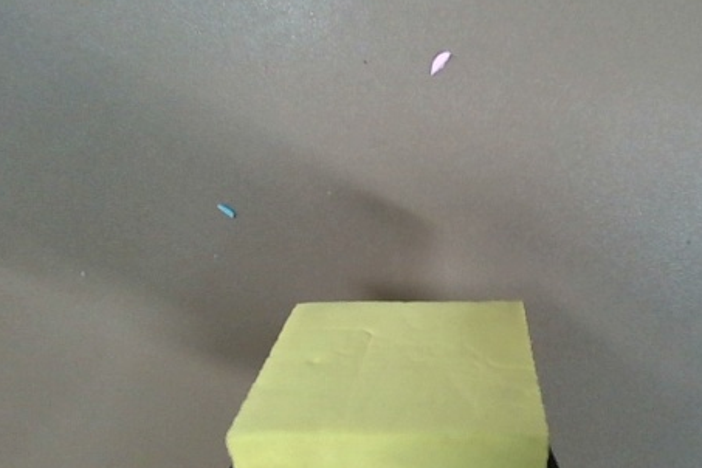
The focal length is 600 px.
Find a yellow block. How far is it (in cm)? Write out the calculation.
Pixel: (386, 439)
Edge pixels: (231, 454), (546, 454)
Apparent size = 546 - 231 = 315 px
Physical size ≈ 6.1 cm
Distance = focal length · physical size / apparent size = 600 · 6.1 / 315 = 11.6 cm
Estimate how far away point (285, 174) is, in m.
0.212
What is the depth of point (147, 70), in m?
0.203
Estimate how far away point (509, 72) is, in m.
0.204
